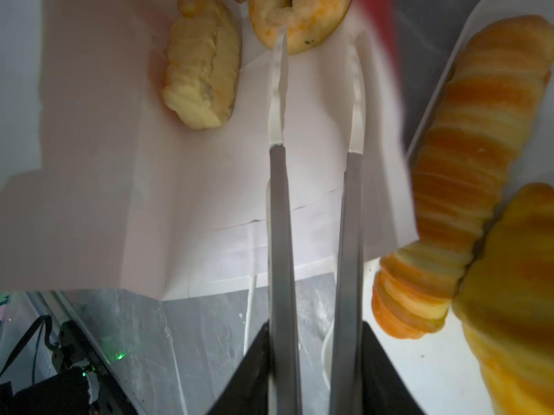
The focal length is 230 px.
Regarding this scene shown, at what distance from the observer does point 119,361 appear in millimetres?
360

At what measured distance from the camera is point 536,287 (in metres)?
0.09

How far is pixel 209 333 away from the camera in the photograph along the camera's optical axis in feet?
0.89

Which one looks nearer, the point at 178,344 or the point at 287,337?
the point at 287,337

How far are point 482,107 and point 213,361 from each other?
0.32 meters

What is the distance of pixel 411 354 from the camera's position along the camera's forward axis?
0.16 metres

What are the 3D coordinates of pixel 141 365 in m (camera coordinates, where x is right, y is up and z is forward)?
(-0.168, -0.188, 0.335)

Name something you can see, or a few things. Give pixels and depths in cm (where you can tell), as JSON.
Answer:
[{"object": "long ridged loaf", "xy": [470, 162], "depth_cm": 11.9}, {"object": "ring bagel", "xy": [301, 25]}, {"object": "pale croissant", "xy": [202, 72], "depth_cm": 19.8}]

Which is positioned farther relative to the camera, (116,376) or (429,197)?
(116,376)

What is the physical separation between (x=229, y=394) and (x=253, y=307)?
0.18 m

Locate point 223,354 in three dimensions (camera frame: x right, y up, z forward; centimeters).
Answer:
(-5.3, -14.4, 26.0)

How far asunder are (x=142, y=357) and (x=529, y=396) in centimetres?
38.6

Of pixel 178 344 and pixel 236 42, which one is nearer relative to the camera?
pixel 236 42

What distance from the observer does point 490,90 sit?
0.11m

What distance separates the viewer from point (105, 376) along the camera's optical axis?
14.36 inches

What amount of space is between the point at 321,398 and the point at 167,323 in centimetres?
20.3

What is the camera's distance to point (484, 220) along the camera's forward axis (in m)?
0.12

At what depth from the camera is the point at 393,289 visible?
14.4cm
